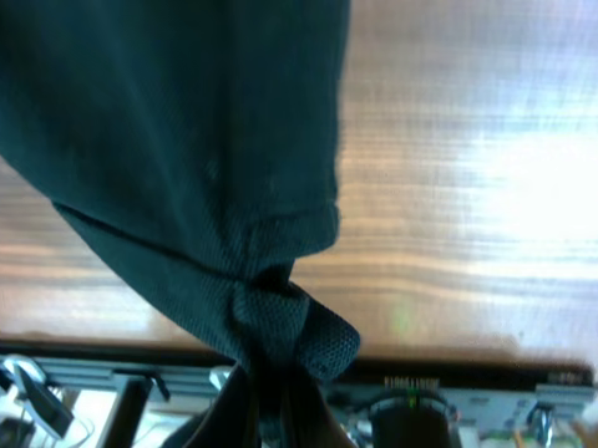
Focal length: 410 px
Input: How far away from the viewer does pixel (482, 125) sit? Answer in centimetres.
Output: Around 20.9 cm.
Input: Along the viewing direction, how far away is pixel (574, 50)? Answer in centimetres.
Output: 18.4 cm from the camera.
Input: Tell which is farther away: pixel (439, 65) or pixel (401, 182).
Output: Pixel (401, 182) sits farther back.
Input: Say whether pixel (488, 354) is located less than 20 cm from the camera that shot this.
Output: no
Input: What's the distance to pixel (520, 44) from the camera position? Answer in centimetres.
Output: I'd say 18.3 cm.
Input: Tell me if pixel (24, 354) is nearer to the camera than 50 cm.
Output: yes
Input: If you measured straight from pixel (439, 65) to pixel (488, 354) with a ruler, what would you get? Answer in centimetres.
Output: Straight line: 25.2 cm.
